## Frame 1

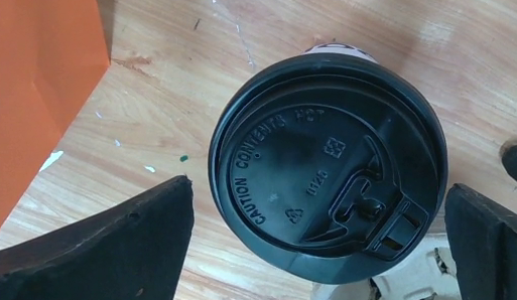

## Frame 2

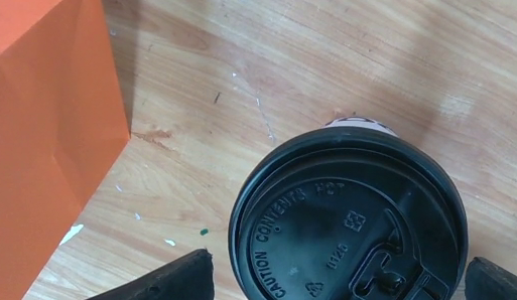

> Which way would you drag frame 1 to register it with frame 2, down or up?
down
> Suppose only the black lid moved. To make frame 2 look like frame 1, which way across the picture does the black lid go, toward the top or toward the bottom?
toward the top
